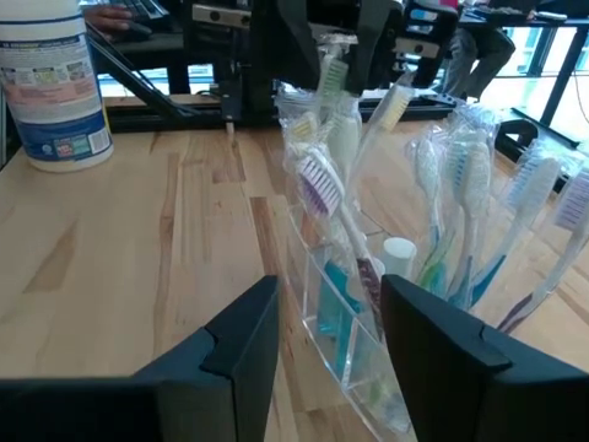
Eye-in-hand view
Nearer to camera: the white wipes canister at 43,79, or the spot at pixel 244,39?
The spot at pixel 244,39
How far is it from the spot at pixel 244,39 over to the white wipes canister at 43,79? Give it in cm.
31.6 cm
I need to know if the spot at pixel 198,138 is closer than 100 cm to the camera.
Yep
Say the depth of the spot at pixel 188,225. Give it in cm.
43.5 cm
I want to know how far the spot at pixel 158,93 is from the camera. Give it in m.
0.617 m
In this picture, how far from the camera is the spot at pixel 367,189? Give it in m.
0.512 m
